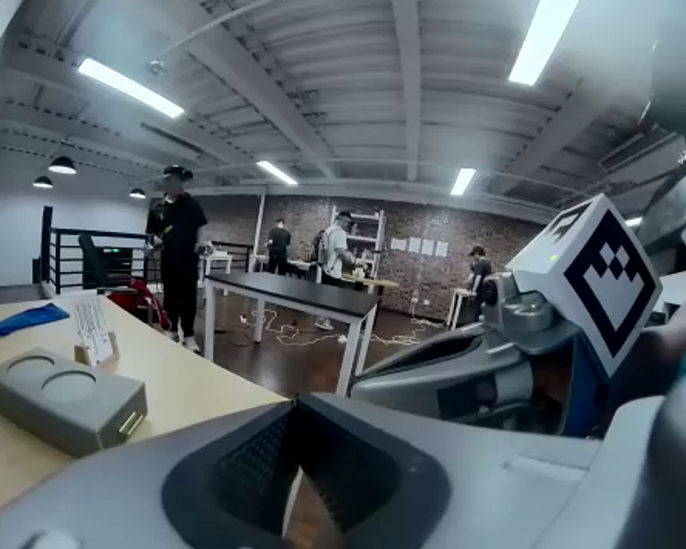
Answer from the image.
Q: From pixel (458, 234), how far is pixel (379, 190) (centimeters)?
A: Roughly 179.3 cm in a straight line.
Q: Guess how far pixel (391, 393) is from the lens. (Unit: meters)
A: 0.129 m or so.
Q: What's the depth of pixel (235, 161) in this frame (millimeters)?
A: About 4123 mm from the camera.
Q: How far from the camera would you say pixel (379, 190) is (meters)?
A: Its depth is about 4.722 m.
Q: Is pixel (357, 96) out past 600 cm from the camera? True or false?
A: False.
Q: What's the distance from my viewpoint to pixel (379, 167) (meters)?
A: I'd say 4.449 m.
